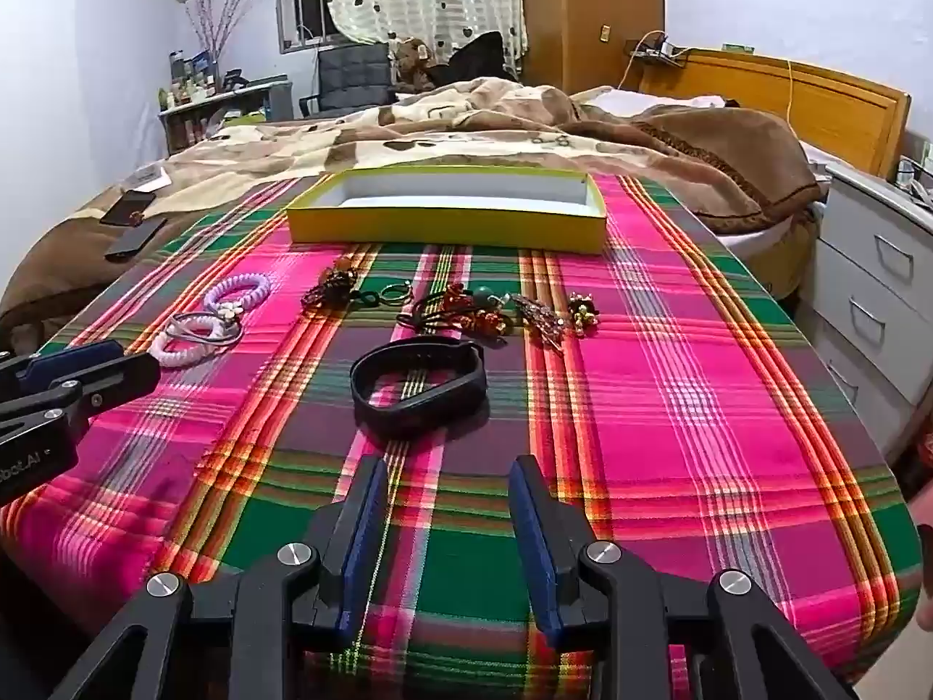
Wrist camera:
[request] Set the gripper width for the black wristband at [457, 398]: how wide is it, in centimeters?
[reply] A gripper closing on the black wristband at [457, 398] needs an opening of about 6.5 cm.
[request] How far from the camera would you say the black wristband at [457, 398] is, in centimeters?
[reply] The range from the camera to the black wristband at [457, 398] is 19.8 cm.
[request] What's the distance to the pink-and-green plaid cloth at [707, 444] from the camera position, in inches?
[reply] The camera sees the pink-and-green plaid cloth at [707, 444] at a depth of 7.1 in.
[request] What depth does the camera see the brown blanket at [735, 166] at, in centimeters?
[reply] The brown blanket at [735, 166] is at a depth of 74.5 cm.
